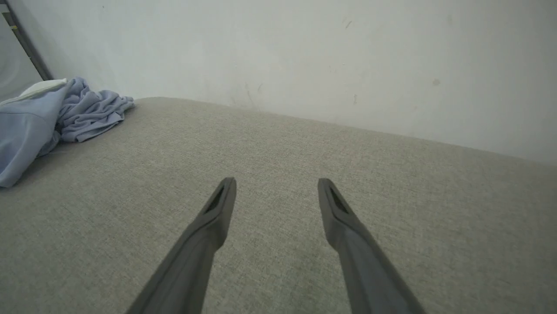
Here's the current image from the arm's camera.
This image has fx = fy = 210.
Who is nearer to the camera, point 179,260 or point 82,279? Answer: point 179,260
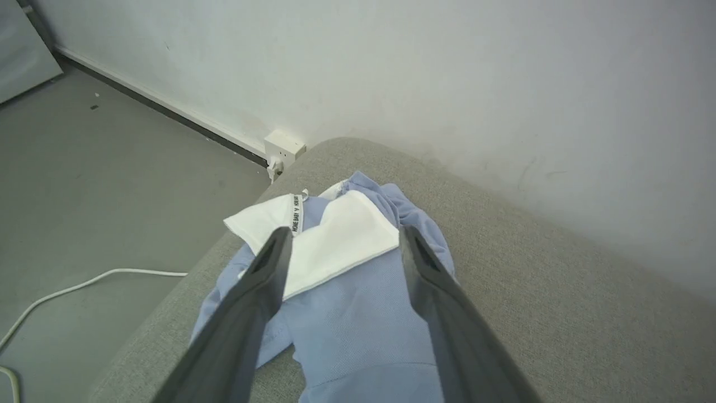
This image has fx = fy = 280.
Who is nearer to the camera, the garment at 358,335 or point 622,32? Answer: garment at 358,335
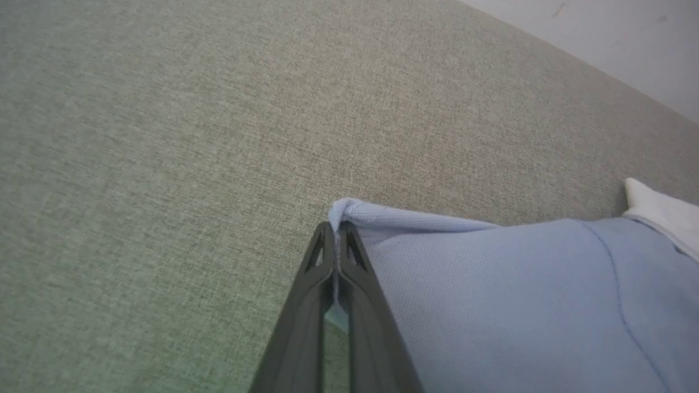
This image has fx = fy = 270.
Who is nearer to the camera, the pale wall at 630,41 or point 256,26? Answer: point 256,26
